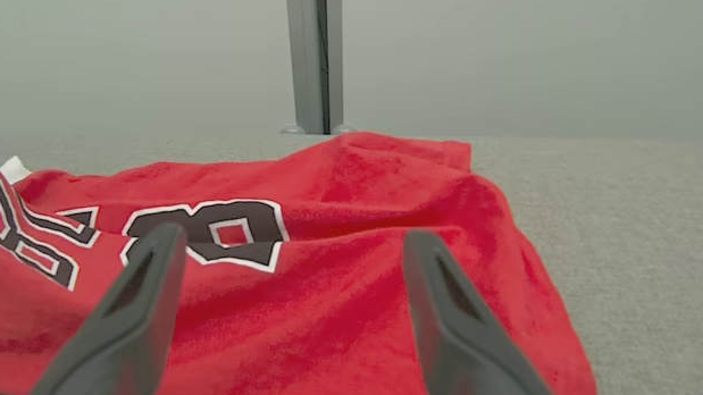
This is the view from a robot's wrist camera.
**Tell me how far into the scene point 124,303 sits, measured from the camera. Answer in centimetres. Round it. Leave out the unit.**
8

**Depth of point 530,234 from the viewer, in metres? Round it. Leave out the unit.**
0.31

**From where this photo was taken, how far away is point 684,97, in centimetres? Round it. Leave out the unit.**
68

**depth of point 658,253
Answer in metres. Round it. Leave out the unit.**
0.29

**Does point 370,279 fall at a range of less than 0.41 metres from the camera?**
Yes

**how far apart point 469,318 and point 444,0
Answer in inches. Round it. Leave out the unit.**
24

